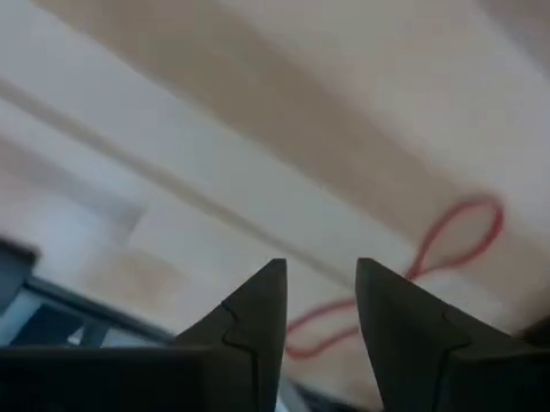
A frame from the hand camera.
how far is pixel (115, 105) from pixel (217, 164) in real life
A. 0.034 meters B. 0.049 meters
B
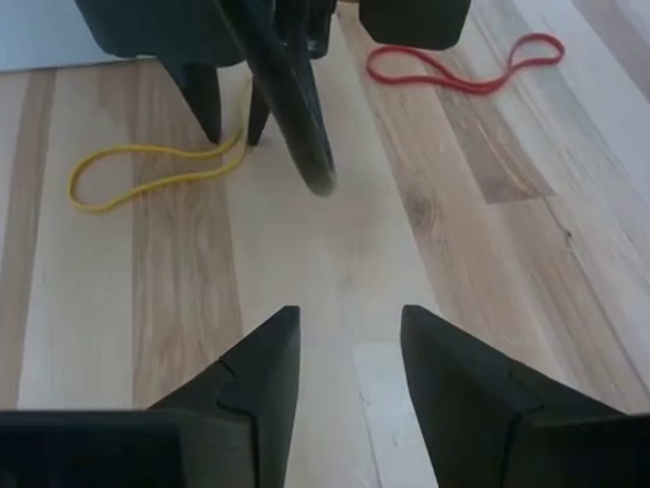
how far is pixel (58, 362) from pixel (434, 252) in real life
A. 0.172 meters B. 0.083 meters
A
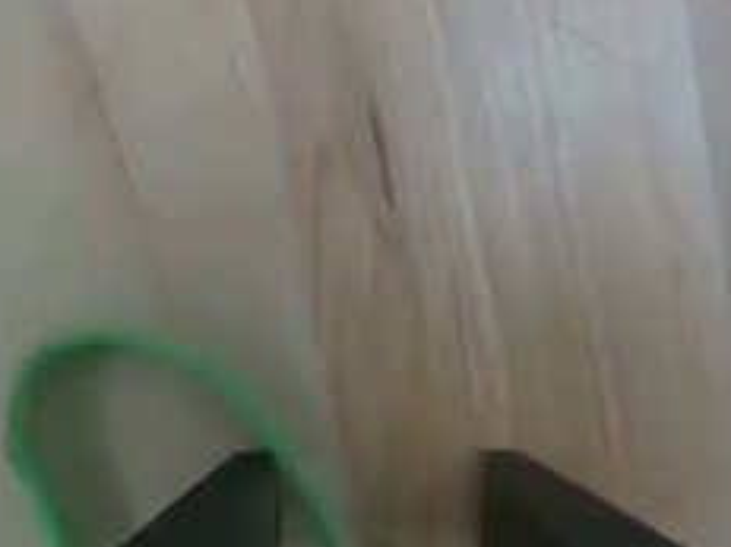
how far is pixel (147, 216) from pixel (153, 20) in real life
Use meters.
0.016 meters
